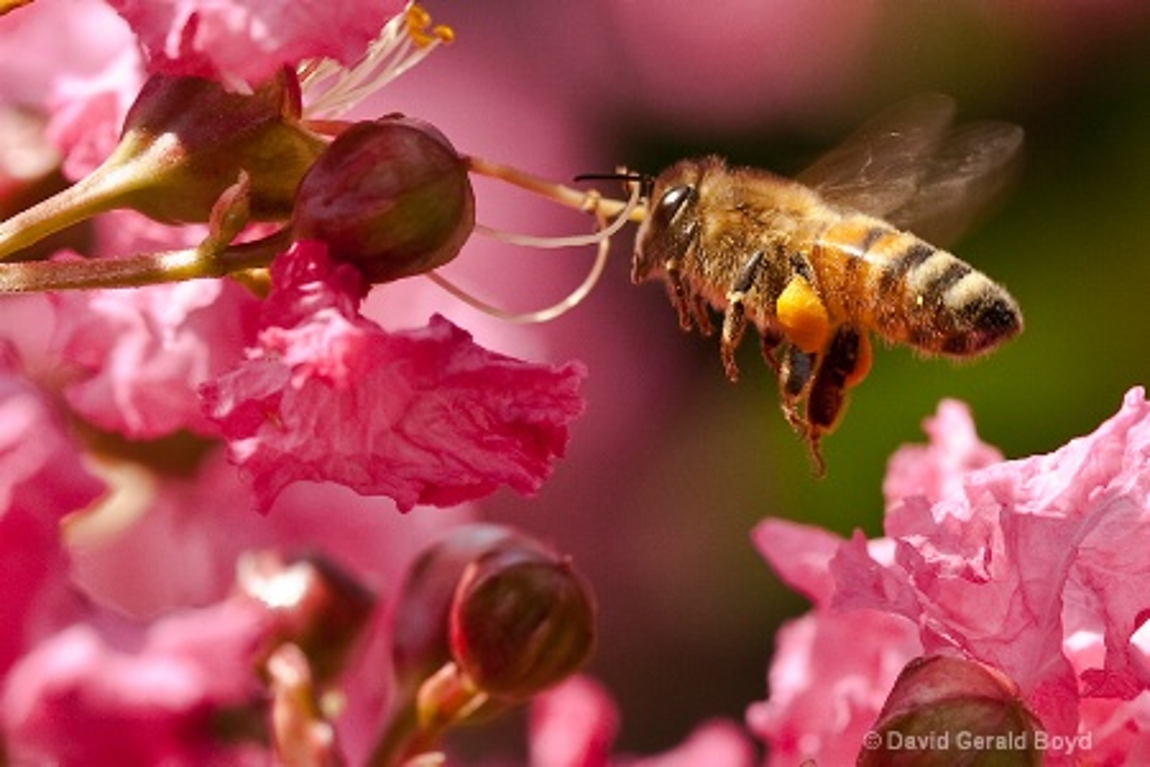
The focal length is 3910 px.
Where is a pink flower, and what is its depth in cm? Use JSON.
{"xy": [384, 400], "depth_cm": 11.6}
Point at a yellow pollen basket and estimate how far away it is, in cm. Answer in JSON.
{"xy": [803, 315], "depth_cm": 13.4}
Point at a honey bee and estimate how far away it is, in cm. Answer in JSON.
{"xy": [836, 254], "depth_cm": 13.5}
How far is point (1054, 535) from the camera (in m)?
0.124
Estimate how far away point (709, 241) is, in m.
0.138
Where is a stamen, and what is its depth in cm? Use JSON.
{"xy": [550, 244], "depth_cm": 13.4}
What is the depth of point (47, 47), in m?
0.152
